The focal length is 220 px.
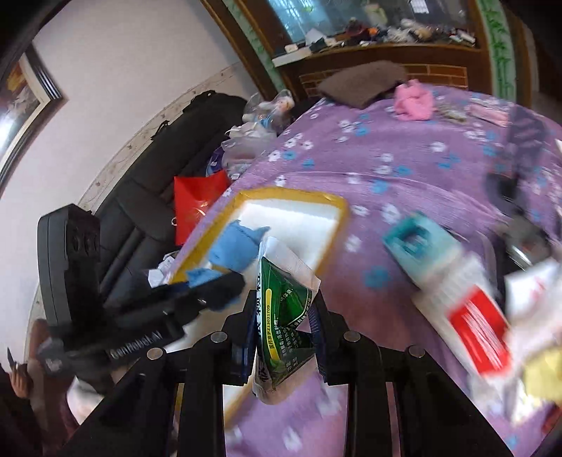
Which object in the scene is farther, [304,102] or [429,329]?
[304,102]

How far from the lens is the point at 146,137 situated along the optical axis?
1.031 m

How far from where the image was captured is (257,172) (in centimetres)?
39.0

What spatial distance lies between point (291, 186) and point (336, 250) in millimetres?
140

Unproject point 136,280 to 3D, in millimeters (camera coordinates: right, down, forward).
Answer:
(-777, 209, 936)

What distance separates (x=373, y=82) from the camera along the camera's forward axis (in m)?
0.379

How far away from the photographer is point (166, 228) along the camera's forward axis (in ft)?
3.330

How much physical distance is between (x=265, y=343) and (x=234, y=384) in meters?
0.026

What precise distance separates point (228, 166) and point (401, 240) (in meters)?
0.965

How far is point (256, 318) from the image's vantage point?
98 mm

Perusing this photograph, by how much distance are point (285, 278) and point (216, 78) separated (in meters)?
1.735

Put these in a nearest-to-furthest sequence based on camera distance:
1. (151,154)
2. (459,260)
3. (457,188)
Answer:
(459,260) → (457,188) → (151,154)

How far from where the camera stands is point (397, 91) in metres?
0.341

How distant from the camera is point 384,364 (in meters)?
0.064

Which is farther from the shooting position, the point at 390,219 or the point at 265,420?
the point at 390,219

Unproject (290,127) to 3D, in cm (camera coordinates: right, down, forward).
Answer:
(1.5, -27.1, 47.0)

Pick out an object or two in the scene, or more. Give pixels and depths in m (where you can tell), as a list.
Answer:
- glossy pouch (283, 309): 0.104 m
- teal tissue pack (422, 243): 0.166 m
- red label (478, 323)
- tablecloth (404, 155): 0.280 m

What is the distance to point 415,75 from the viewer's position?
0.622 m
